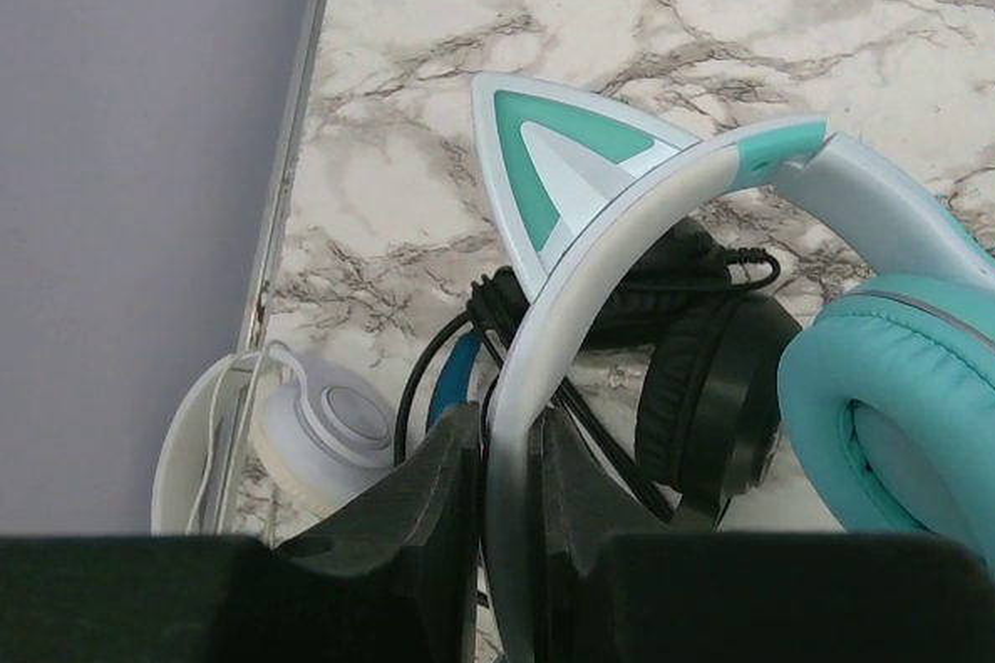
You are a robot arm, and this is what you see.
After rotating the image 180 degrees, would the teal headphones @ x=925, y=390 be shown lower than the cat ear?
No.

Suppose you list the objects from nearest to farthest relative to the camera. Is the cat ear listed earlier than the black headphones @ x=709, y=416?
Yes.

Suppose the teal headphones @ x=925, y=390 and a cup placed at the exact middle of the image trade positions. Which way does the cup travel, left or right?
Right.

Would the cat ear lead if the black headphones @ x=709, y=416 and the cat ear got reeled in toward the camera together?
Yes.

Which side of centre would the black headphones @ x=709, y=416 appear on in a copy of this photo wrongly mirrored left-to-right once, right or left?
Left.

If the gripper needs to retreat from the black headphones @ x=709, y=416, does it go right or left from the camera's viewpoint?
Left.

